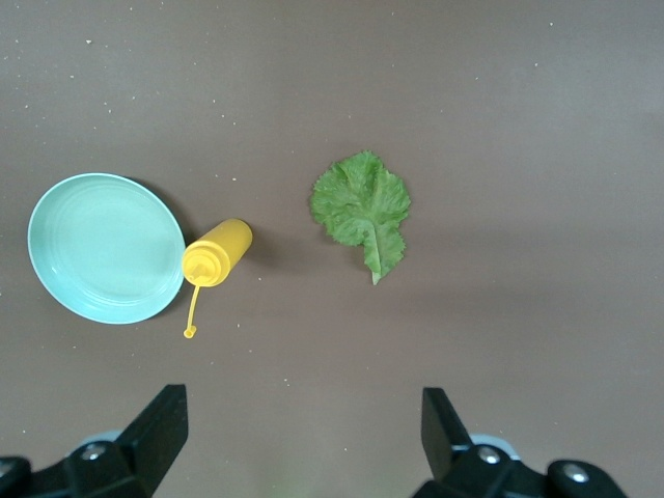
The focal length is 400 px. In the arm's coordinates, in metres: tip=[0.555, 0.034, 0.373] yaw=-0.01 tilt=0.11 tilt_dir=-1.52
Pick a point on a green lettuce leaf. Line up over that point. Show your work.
Green lettuce leaf: pixel (360, 201)
Going straight down, the gripper lands at: (321, 232)
Gap right in the image ≈ 0.051 m
Gap up in the image ≈ 0.041 m
Image right, in the arm's axes = (cos(yaw), sin(yaw)) = (cos(-0.01), sin(-0.01)) = (1.000, -0.010)
Image up, in the arm's axes = (-sin(yaw), cos(yaw)) = (0.010, 1.000)
Move = gap right × image right + gap up × image up = 0.051 × (1.000, -0.010) + 0.041 × (0.010, 1.000) = (0.051, 0.040) m
New position = tip + move = (0.555, 0.034) + (0.051, 0.040) = (0.606, 0.074) m
Length of the move = √(0.051² + 0.040²) = 0.065 m
Lined up before the move (within 0.02 m)? 0.065 ≥ 0.02, so no
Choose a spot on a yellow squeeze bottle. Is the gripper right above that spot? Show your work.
Yellow squeeze bottle: pixel (211, 258)
Going straight down, the gripper lands at: (321, 232)
Gap right in the image ≈ -0.102 m
Gap up in the image ≈ 0.003 m
Image right, in the arm's axes = (cos(yaw), sin(yaw)) = (cos(-0.01), sin(-0.01)) = (1.000, -0.010)
Image up, in the arm's axes = (-sin(yaw), cos(yaw)) = (0.010, 1.000)
Move = gap right × image right + gap up × image up = -0.102 × (1.000, -0.010) + 0.003 × (0.010, 1.000) = (-0.102, 0.004) m
New position = tip + move = (0.555, 0.034) + (-0.102, 0.004) = (0.453, 0.038) m
Length of the move = √((-0.102)² + 0.004²) = 0.102 m
Lined up (within 0.02 m)? 0.102 ≥ 0.02, so no
